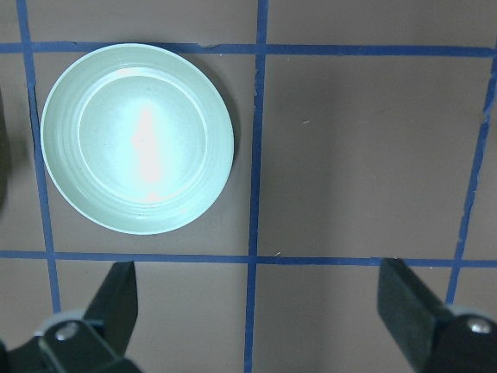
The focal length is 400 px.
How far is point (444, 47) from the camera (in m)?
0.403
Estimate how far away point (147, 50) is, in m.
0.388
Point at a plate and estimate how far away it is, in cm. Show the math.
Pixel: (137, 139)
Edge pixels: (41, 139), (233, 139)
Span in the image = 233 - 41 = 192 px
Real span ≈ 19.6 cm
Depth = focal length * real span / span in the image = 400 * 19.6 / 192 = 40.8 cm
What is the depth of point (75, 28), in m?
0.405
